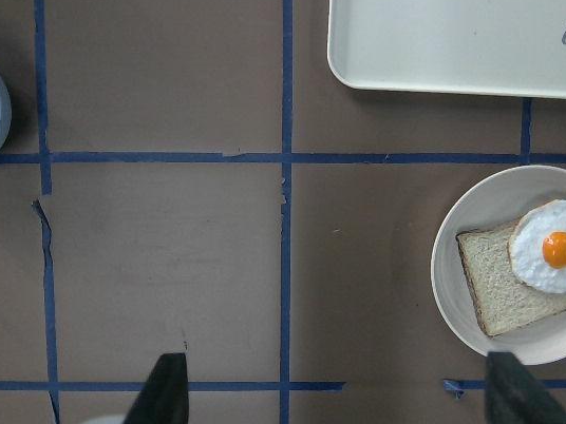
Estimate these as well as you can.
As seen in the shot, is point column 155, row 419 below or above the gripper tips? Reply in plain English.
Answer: In the shot, point column 155, row 419 is below the gripper tips.
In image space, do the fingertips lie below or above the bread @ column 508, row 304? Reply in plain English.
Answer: The fingertips appear below the bread @ column 508, row 304 in the photo.
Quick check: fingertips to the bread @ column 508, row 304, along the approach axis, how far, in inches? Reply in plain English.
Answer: The bread @ column 508, row 304 lies ahead of the gripper tips, along the gripper axis, by 12.6in.
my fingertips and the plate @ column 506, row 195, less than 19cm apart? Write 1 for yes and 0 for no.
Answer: 0
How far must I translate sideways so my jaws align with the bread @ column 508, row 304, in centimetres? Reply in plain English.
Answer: Seen from the wrist camera, the bread @ column 508, row 304 is offset from the fingertips by 19.8cm to the right.
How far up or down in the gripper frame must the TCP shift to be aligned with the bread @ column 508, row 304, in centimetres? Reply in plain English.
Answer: In the gripper's frame, the vertical correction needed to align with the bread @ column 508, row 304 is 9.3cm down.
